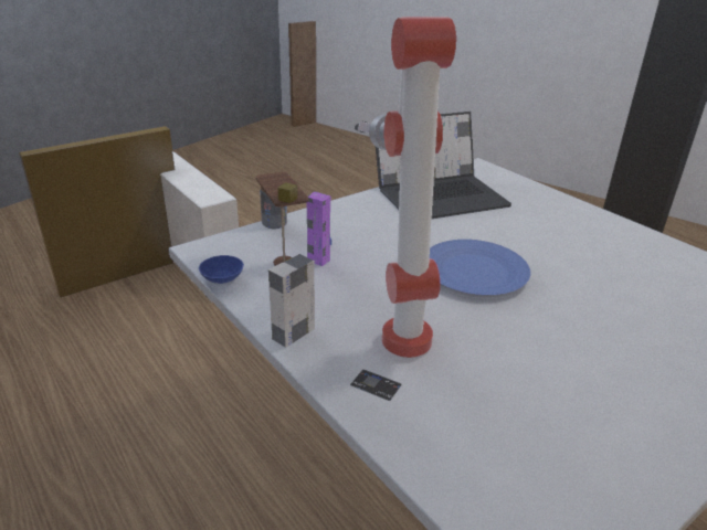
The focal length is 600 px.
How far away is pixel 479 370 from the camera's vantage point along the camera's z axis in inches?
46.63

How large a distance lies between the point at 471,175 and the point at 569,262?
565 mm

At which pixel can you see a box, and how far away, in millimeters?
(292,299), 1186 millimeters

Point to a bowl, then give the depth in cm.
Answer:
(221, 268), 147.3 cm

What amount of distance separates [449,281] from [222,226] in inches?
49.05

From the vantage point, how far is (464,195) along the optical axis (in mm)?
1870

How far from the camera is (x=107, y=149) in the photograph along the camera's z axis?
2.407 metres

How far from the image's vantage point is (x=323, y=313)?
4.384ft

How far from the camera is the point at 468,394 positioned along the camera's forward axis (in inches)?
44.27

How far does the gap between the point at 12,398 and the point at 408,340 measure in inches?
61.44

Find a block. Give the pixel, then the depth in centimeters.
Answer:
[287,192], 131.9 centimeters

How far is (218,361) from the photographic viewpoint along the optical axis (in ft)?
7.324

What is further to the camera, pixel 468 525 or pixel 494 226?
pixel 494 226

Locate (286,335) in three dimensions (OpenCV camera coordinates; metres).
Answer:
(-0.136, 0.143, 1.214)

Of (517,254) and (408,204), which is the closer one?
(408,204)

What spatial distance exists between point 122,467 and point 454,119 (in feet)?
4.956

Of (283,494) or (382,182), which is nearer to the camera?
(283,494)

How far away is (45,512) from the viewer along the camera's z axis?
1.667 metres

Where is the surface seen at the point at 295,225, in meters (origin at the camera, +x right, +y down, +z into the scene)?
(-0.165, -0.112, 1.693)

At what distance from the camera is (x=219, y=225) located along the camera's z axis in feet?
7.875
